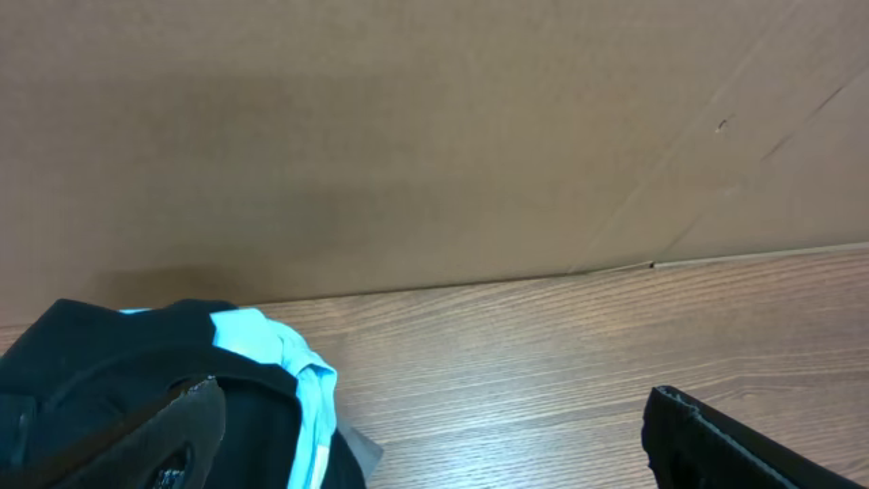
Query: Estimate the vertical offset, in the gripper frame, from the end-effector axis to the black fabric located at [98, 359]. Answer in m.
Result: Move the gripper 0.100 m down.
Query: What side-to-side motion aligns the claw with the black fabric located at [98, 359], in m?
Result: 0.197 m left, more or less.
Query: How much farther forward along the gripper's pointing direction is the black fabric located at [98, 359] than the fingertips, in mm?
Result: About 128 mm along the axis.
